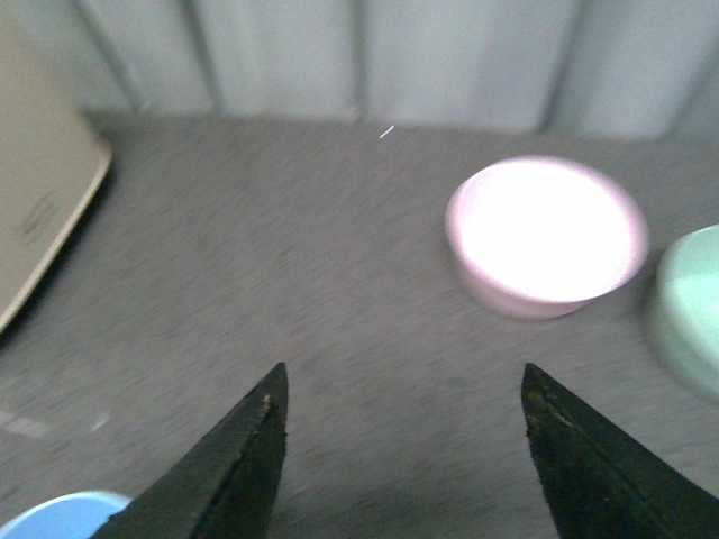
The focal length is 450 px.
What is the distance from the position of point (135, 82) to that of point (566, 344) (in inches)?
17.91

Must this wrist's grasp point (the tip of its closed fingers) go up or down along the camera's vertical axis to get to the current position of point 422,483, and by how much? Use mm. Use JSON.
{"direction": "down", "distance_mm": 95}

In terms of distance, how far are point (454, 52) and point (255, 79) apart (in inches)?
7.27

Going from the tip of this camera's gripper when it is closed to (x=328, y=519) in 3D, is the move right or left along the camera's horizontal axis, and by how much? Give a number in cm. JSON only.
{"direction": "left", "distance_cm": 2.5}

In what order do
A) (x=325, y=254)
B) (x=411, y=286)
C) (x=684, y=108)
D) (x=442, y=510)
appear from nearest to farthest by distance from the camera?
1. (x=442, y=510)
2. (x=411, y=286)
3. (x=325, y=254)
4. (x=684, y=108)

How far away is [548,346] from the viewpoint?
285mm

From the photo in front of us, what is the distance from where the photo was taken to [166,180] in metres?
0.40

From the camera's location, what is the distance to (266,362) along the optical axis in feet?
0.97

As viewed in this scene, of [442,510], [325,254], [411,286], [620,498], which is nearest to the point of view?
[620,498]

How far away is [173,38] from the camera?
1.288 feet

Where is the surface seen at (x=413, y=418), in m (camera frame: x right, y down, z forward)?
(0.033, 0.087, 0.270)

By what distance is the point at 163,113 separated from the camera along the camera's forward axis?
44.3 centimetres

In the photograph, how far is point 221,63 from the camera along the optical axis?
1.370 ft

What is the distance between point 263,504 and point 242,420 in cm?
1.8

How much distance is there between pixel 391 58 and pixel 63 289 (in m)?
0.33

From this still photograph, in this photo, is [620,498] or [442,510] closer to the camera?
[620,498]

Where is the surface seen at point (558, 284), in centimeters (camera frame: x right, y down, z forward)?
(13.4, 0.7, 30.1)

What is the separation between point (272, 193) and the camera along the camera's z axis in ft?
1.23

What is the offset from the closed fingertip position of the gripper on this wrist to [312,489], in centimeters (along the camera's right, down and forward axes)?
(-3.5, 9.9, 15.3)

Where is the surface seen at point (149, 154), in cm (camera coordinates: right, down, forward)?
(-19.6, -11.2, 41.4)

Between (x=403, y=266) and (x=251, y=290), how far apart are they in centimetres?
11.3

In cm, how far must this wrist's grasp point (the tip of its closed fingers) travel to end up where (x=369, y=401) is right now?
18.6

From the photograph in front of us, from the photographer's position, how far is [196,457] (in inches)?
2.77

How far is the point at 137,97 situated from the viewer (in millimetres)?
458

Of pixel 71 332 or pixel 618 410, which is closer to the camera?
pixel 618 410

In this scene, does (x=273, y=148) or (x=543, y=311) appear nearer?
(x=543, y=311)

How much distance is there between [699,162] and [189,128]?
0.44 meters
